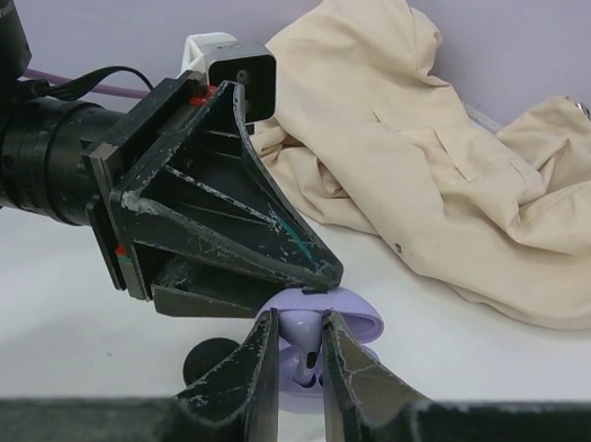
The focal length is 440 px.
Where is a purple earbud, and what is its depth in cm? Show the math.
Pixel: (300, 326)
Endpoints: (300, 310), (300, 384)
Span in the image = 384 - 310 = 74 px
Physical span ≈ 2.7 cm
Distance from the camera = focal length × physical span / span in the image = 440 × 2.7 / 74 = 16.1 cm
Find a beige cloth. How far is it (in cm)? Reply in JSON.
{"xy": [522, 217], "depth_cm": 39.4}
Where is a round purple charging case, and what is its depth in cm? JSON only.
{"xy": [365, 321], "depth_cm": 16.0}
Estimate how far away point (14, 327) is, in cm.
34.6
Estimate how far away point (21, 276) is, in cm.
38.1
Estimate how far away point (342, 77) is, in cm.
56.9
